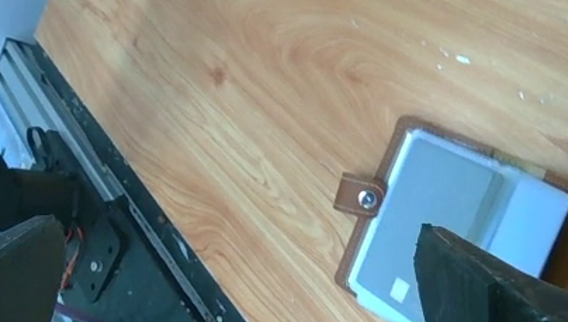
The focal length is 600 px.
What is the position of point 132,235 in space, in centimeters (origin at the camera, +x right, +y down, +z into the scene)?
(-12.8, 6.3, 50.5)

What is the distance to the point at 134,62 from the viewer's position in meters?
0.542

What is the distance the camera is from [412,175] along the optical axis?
12.42 inches

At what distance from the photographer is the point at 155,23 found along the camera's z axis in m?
0.526

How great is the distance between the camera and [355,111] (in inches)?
14.24

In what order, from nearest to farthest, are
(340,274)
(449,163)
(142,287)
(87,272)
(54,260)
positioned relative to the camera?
(54,260) → (449,163) → (340,274) → (142,287) → (87,272)

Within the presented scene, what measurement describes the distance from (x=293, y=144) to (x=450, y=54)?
0.117 m

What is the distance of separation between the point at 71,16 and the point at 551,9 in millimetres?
512

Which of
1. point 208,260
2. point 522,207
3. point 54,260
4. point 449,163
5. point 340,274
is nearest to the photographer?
point 54,260

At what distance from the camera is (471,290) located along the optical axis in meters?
0.107

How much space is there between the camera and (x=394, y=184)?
12.69 inches

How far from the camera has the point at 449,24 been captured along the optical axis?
1.072 ft

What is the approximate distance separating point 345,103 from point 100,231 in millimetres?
271

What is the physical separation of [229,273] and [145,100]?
0.187m

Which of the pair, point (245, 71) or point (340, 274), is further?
point (245, 71)

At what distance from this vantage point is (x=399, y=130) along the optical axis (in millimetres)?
333

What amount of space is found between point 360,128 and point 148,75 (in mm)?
238

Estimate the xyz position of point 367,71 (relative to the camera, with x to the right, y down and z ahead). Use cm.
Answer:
(4.9, -5.3, 35.9)

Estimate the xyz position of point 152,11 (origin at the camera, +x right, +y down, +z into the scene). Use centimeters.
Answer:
(-11.7, -13.2, 53.1)

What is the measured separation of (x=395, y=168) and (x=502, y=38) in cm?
8.4

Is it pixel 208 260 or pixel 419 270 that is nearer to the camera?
pixel 419 270

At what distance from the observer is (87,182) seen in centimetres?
55.9

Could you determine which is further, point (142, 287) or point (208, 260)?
point (142, 287)
